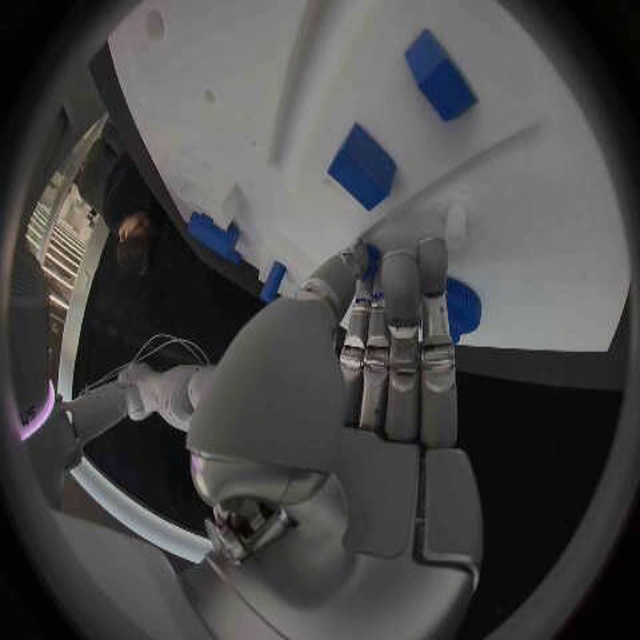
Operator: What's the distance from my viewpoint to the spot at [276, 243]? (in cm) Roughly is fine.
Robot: 17 centimetres
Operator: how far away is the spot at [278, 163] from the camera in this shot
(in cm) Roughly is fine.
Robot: 9 centimetres
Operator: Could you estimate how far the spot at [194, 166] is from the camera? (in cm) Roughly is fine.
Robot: 10 centimetres
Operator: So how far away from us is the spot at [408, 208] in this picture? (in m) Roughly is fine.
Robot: 0.08 metres
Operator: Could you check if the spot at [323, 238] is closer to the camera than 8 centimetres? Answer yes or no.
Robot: no
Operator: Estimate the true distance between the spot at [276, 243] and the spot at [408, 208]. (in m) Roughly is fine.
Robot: 0.12 metres
